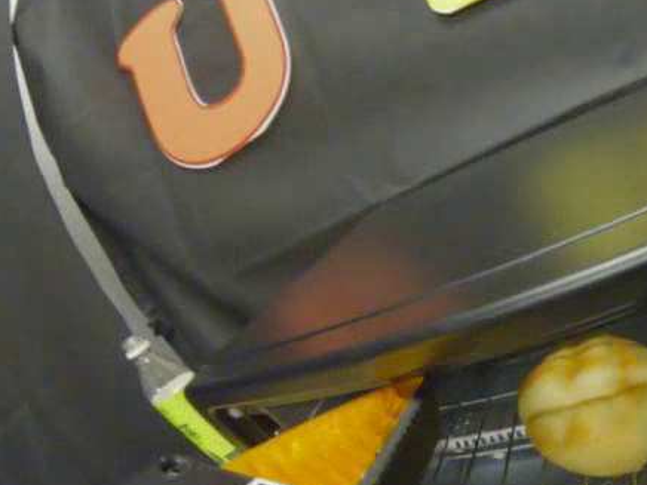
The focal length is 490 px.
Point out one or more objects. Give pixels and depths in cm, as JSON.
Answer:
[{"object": "bread roll", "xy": [598, 405], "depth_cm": 13.6}]

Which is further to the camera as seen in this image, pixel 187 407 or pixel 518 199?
pixel 187 407

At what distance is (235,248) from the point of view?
2.171ft

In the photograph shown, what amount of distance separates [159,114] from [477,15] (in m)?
0.48

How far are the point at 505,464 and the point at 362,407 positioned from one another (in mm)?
153

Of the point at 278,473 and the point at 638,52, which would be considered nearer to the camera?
the point at 278,473

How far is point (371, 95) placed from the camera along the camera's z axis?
51.7 cm

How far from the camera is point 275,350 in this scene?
0.532ft

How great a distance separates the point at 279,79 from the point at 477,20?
251mm

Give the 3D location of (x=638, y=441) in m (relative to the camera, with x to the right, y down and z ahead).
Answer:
(0.095, 0.081, 0.126)

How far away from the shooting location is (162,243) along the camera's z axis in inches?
29.10

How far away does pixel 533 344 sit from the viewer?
0.10m

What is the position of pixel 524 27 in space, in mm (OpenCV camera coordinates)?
(184, -251, 415)

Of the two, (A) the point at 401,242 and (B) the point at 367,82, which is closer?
(A) the point at 401,242

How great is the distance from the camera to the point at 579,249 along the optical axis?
0.09 metres

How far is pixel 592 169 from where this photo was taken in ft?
0.47

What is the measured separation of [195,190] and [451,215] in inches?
21.27

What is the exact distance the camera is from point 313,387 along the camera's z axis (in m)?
0.14
